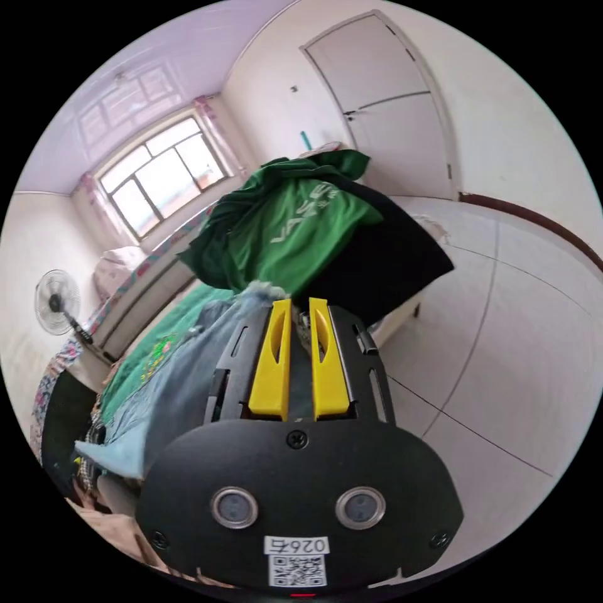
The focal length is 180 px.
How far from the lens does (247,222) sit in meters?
0.449

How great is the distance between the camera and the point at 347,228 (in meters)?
0.229

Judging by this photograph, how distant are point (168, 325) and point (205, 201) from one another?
3313mm

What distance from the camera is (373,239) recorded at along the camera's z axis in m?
0.239

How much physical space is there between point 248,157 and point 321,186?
3.942 meters

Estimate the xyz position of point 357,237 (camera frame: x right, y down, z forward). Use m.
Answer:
(0.078, -0.102, 0.244)

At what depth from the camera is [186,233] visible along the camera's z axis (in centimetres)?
136.8

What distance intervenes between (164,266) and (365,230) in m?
1.826

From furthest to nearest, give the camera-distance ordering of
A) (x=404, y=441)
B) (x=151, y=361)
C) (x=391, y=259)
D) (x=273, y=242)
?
(x=151, y=361), (x=273, y=242), (x=391, y=259), (x=404, y=441)

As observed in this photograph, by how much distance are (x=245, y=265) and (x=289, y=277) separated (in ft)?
0.515

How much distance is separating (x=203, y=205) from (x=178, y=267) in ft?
7.700

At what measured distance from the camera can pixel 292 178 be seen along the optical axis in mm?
401

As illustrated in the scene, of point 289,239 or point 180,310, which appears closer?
point 289,239

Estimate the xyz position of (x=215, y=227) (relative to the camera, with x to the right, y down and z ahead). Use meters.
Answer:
(-0.282, -0.253, 0.491)

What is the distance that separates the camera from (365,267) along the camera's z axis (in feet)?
0.776

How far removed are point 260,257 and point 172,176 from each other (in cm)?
406.2

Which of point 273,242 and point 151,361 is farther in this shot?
point 151,361

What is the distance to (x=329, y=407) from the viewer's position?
0.060 metres

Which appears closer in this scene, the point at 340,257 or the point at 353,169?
the point at 340,257

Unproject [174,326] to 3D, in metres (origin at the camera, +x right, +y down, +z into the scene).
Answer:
(-0.659, 0.099, 0.753)

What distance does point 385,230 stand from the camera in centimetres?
23.8

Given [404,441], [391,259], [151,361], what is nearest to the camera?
[404,441]

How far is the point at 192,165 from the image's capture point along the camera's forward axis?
8.077ft
